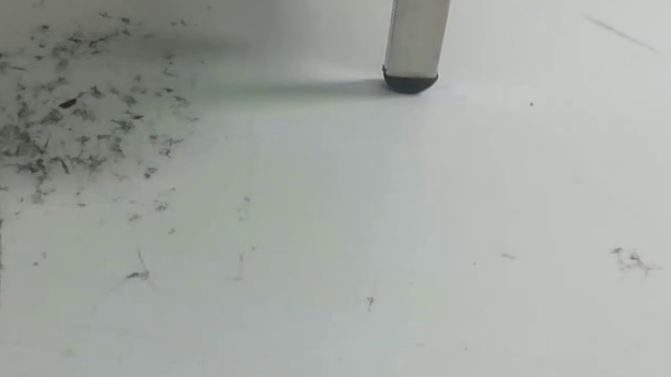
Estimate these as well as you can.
Give me the direct distance from point (487, 341) to point (604, 332).
Options: 22 millimeters | 38 millimeters | 107 millimeters | 64 millimeters
38 millimeters
Verify: point (166, 45) has smaller depth from the camera than point (365, 244).
Options: No | Yes
No
Tell me if point (312, 2) is nearer to the camera than 700 millimeters.
Options: Yes | No
Yes
